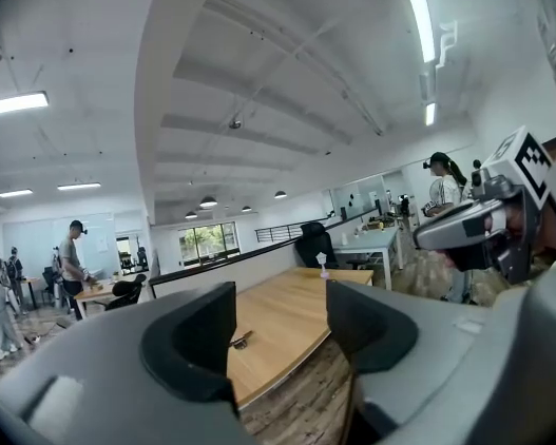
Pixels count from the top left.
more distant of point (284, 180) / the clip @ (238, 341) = Point (284, 180)
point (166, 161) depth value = 12.7 ft
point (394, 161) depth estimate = 14.5 ft
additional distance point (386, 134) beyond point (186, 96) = 6.7 ft
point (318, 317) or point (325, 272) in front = Point (318, 317)
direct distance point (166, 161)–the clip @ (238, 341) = 16.4 ft
